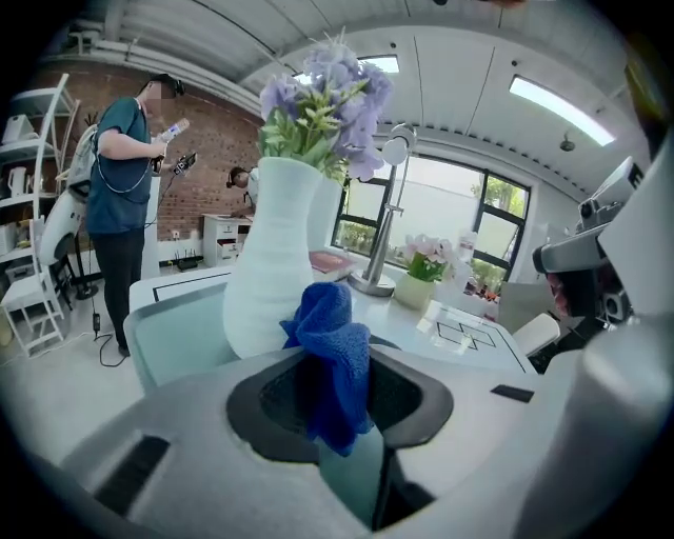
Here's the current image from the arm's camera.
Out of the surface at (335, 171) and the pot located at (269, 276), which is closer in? Going with the pot located at (269, 276).
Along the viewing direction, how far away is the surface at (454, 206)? It's 234.7 centimetres away.
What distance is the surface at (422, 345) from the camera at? I'd say 25.3 centimetres.
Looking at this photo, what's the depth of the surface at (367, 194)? 295.3 centimetres, roughly.
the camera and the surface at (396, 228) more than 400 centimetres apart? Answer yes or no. no
